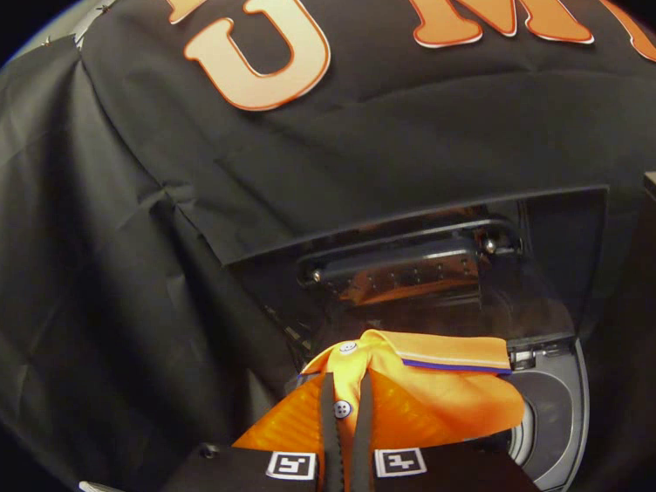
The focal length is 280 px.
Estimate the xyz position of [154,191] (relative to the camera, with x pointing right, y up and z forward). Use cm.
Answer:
(-45.3, 16.5, 61.7)

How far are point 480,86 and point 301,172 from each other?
1.417 feet

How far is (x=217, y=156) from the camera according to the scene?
0.642 m

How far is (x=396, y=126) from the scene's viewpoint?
0.476 metres

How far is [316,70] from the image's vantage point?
1.423ft

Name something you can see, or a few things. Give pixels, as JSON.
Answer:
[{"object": "washing machine", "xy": [556, 424]}, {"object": "orange polo shirt", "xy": [443, 394]}]

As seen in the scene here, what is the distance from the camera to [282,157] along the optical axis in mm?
600

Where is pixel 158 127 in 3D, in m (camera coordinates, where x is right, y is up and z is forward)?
(-0.447, 0.354, 0.567)

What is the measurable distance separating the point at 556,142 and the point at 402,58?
0.346m

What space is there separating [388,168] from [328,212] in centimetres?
19.6

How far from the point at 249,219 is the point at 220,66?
18.19 inches

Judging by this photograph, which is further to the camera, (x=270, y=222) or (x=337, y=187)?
(x=270, y=222)

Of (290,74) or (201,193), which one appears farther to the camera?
(201,193)

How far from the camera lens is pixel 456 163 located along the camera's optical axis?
48.5 centimetres

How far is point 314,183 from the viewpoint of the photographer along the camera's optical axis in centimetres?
62.5

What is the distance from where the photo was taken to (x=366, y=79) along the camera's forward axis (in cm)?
42.6

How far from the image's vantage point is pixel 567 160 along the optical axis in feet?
1.238

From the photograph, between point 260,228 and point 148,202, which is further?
point 260,228
